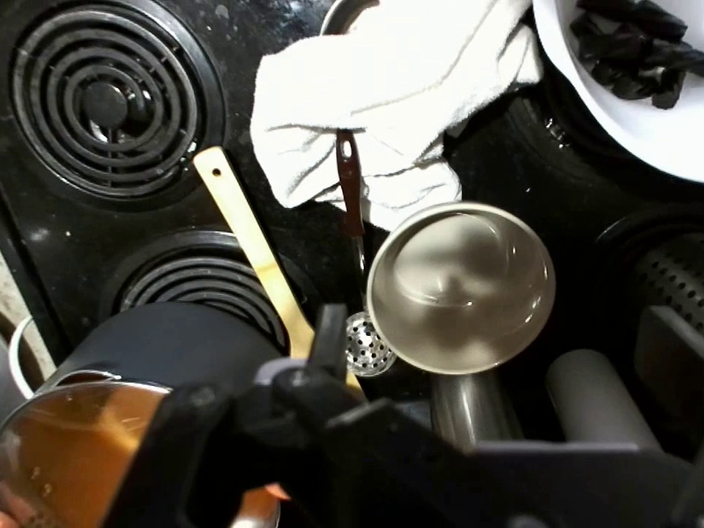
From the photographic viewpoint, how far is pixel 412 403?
572 millimetres

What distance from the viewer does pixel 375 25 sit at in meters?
0.378

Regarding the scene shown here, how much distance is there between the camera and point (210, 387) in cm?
11.2

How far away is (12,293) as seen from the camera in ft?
1.893

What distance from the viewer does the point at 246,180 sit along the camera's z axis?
489 millimetres

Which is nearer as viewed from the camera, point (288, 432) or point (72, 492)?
point (288, 432)

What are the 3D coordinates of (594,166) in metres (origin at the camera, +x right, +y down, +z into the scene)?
(0.218, -0.087, 0.470)

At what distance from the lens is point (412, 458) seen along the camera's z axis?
0.275ft

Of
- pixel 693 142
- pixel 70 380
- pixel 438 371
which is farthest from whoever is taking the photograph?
pixel 438 371

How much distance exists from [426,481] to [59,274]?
0.541 metres

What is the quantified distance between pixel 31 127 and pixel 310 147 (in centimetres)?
24.9

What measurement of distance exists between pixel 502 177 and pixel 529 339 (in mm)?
147

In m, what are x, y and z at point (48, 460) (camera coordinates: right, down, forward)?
(-0.249, 0.162, 0.461)

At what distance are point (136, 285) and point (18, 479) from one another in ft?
0.594

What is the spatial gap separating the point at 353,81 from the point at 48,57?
263 millimetres

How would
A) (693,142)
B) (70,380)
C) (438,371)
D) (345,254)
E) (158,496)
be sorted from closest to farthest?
(158,496), (693,142), (70,380), (438,371), (345,254)

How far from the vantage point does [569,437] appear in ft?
1.543

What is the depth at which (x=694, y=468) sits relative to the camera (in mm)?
76

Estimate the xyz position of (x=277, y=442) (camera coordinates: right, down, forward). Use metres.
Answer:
(-0.016, 0.038, 0.115)

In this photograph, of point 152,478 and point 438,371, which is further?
point 438,371

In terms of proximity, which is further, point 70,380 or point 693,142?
point 70,380

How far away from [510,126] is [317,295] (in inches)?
9.39

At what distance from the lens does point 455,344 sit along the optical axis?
1.588ft
